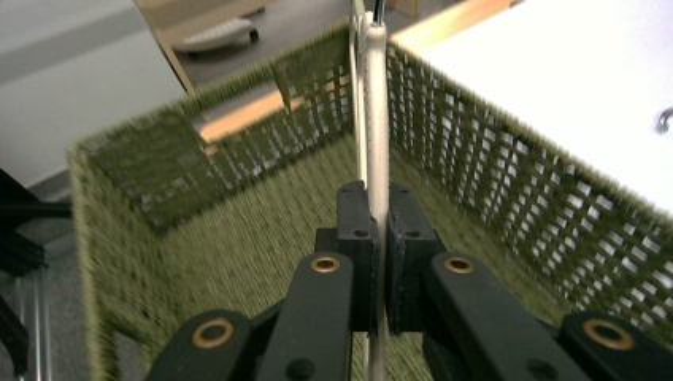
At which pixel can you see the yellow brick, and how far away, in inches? No yellow brick in this image
please estimate depth for the spot at pixel [580, 15]
Use inches. Round it. Leave out the unit. 19
Give the pixel coordinates of the basket. [197, 238]
How far away does the spot at pixel [310, 227] sit from the point where this was shot? Use inches. Round it. Leave out the unit. 13
